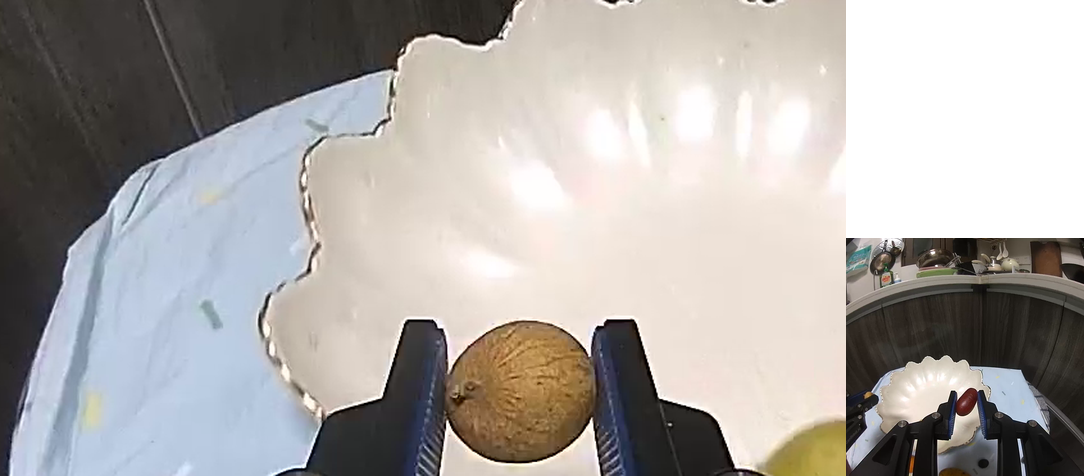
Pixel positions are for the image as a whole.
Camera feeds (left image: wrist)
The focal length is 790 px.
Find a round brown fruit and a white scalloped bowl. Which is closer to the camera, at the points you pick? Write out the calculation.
Round brown fruit: at (522, 389), depth ≈ 10.5 cm
White scalloped bowl: at (656, 94), depth ≈ 32.4 cm
Depths: 10.5 < 32.4
Closer: round brown fruit
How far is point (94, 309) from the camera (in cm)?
28.8
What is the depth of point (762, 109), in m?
0.322
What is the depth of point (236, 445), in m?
0.247
